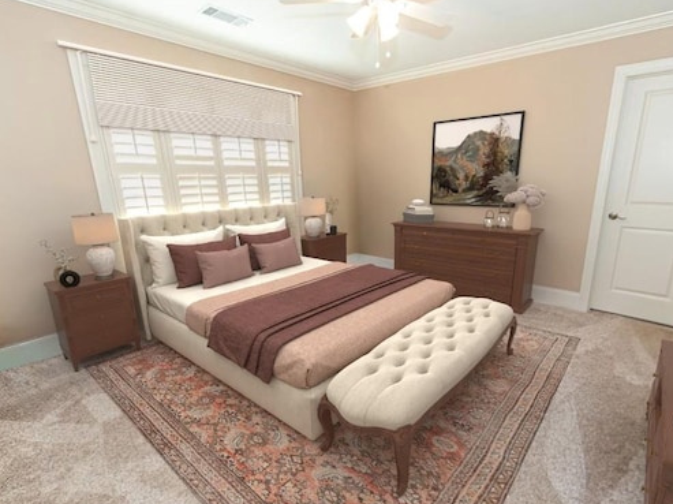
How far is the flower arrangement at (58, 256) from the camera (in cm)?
263.4
